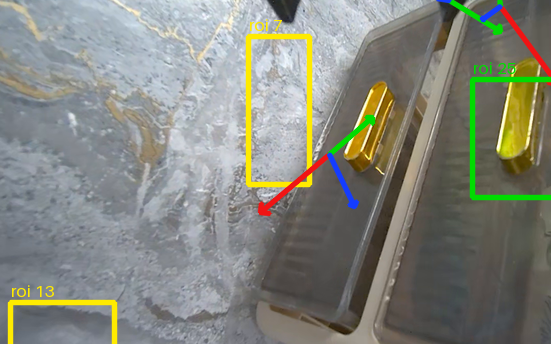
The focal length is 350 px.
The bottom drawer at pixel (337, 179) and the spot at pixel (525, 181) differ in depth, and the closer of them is the spot at pixel (525, 181).
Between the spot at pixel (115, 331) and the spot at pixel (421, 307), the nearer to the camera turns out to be the spot at pixel (421, 307).
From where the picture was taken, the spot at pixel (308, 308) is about 5.7 inches away.
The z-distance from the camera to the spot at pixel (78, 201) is 6.3 inches.
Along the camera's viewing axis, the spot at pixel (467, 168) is 5.2 inches out.
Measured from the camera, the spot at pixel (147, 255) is 6.8 inches away.
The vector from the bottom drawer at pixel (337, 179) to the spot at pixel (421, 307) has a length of 3.2 inches.
